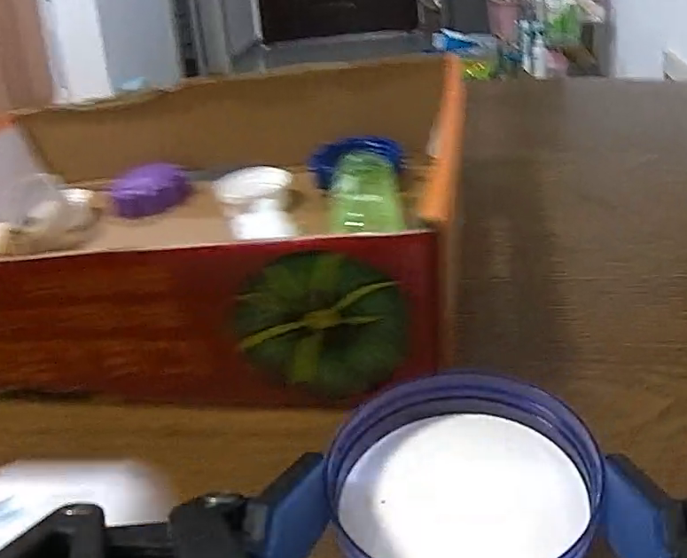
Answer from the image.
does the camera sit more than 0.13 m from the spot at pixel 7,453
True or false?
True.

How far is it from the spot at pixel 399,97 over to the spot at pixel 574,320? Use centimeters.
19.4

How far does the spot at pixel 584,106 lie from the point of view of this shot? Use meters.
0.488

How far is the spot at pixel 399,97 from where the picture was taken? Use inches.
15.3

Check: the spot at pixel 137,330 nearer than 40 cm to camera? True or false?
True.

